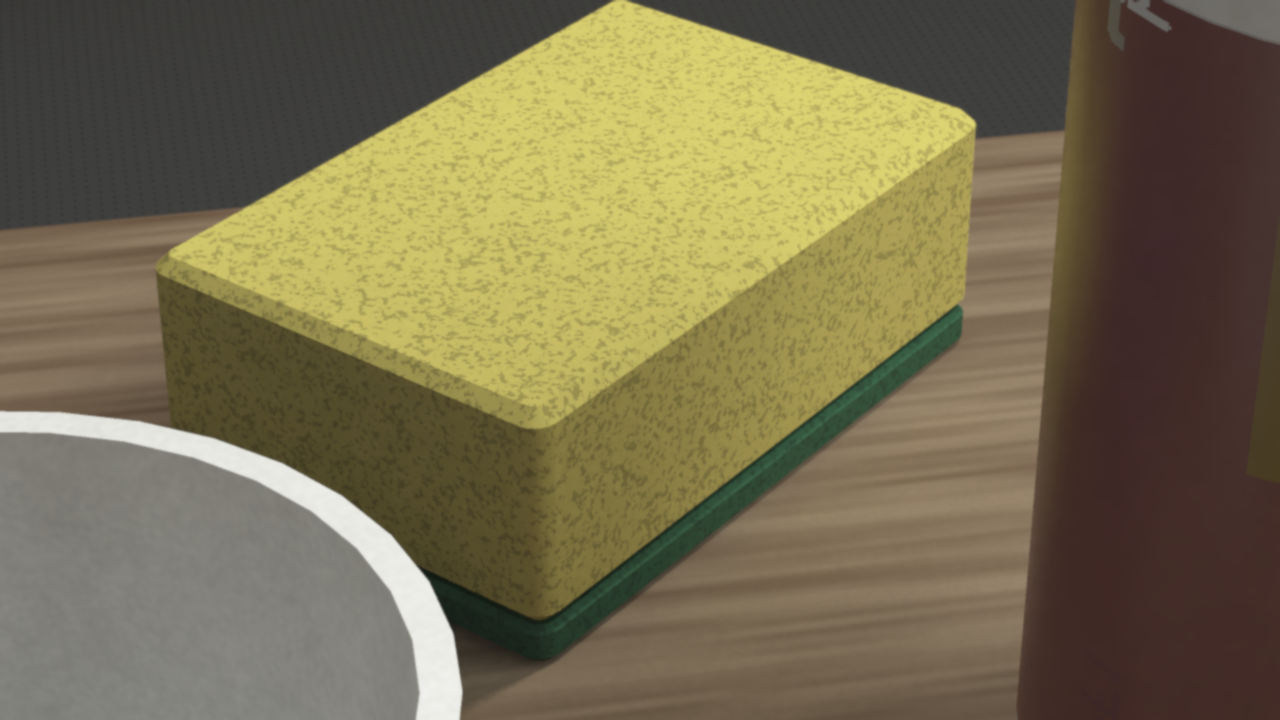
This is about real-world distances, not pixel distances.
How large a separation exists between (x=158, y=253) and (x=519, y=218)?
0.310ft

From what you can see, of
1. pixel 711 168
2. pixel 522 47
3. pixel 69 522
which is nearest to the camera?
pixel 69 522

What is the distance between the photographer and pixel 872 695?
39.4cm

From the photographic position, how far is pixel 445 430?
15.34 inches

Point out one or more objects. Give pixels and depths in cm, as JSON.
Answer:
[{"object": "sponge", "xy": [580, 307], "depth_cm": 40.1}]

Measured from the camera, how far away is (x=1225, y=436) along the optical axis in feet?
1.016

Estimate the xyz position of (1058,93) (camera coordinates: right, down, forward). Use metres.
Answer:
(0.288, -0.183, 2.069)

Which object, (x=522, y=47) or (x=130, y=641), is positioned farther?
(x=522, y=47)

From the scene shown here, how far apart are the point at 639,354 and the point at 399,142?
67mm

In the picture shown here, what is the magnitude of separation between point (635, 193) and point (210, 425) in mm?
68

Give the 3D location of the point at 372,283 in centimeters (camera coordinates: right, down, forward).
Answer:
(-3.6, -1.0, 40.7)

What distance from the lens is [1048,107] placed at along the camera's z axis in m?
2.051

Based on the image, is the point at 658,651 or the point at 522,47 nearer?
the point at 658,651

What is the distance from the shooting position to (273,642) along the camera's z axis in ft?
0.796

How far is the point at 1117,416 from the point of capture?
0.320m

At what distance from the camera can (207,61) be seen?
2.110 metres

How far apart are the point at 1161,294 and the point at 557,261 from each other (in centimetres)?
12.2

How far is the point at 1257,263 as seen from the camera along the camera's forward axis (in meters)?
0.298
